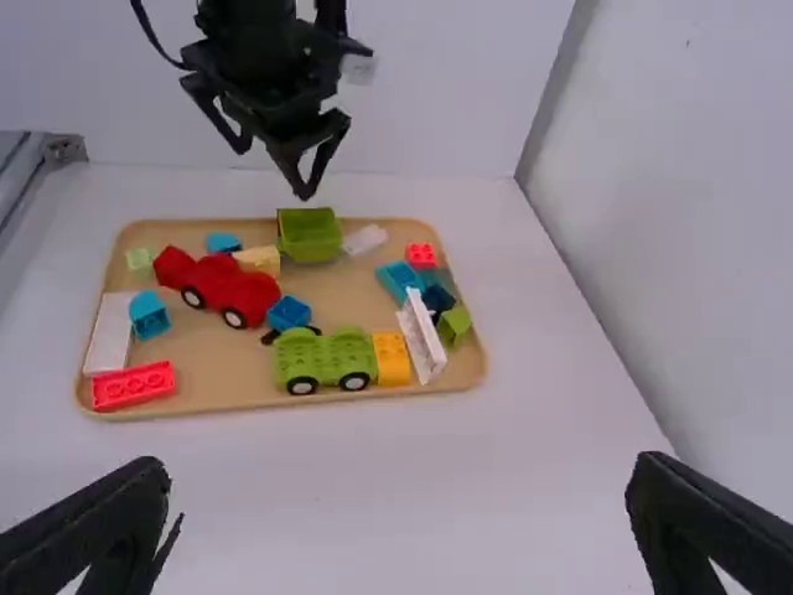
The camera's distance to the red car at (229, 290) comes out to 19.0 inches.
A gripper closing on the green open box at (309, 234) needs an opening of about 2.7 inches.
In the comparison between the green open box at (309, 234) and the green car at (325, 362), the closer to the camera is the green car.
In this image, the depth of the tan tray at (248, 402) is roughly 17.0 inches.
